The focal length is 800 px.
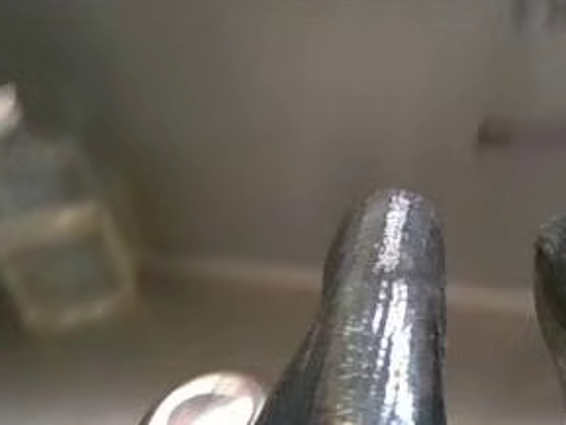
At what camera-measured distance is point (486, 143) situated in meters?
0.44

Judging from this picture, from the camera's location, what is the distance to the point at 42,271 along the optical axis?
1.834 feet

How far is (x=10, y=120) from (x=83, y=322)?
15.0 centimetres

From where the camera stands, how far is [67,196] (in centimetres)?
53.6

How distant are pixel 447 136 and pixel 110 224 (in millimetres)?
245

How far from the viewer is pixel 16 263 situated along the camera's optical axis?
55.8 cm

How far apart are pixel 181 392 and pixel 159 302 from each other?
14.0cm

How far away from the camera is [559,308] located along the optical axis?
0.08m

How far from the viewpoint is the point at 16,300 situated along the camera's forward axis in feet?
1.89

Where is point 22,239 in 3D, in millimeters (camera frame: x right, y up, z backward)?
(-169, -19, -548)

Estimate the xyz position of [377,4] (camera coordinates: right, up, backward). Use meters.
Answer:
(0.051, 0.112, -0.426)

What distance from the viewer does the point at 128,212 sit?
0.58 metres

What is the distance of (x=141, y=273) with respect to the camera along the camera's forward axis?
0.60m

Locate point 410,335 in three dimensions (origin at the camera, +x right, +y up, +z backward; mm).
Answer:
(11, -11, -66)

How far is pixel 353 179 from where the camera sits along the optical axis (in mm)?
493

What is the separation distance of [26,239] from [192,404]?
18.4 centimetres
